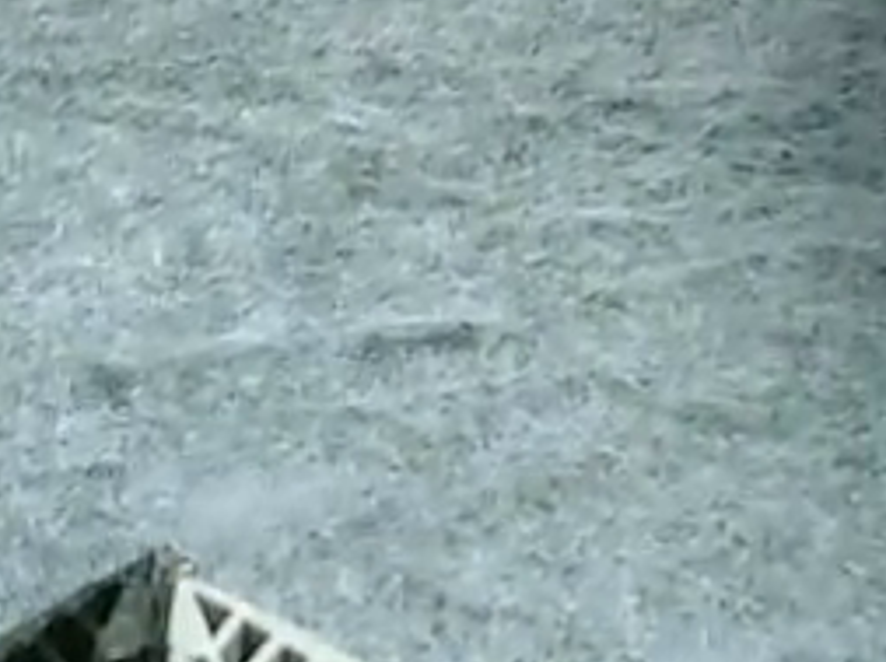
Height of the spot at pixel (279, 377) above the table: 0 inches
